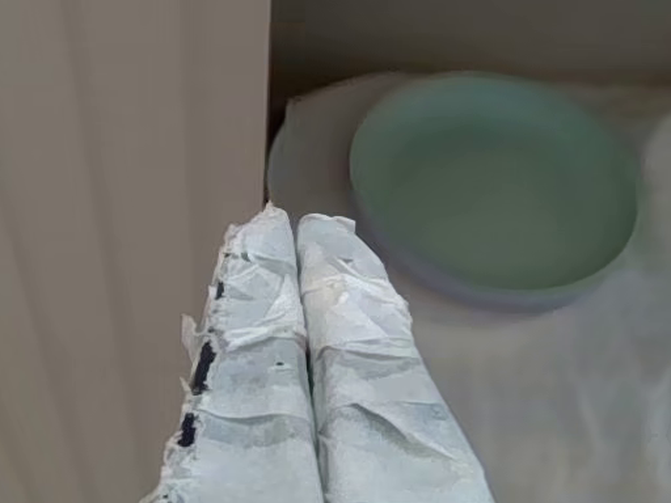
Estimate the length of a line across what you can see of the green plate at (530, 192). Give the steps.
Real span ≈ 19.6 cm
Edge pixels: (350, 178), (638, 201)
Apparent span = √((638 − 350)² + (201 − 178)²) = 289 px
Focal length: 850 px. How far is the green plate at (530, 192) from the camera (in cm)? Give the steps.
Depth = focal length × real span / apparent span = 850 × 19.6 / 289 = 57.6 cm
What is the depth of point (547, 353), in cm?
53.4
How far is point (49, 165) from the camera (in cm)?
36.3
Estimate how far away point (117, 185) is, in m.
0.371
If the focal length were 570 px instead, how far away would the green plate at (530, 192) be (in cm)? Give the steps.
Depth = focal length × real span / apparent span = 570 × 19.6 / 289 = 38.7 cm
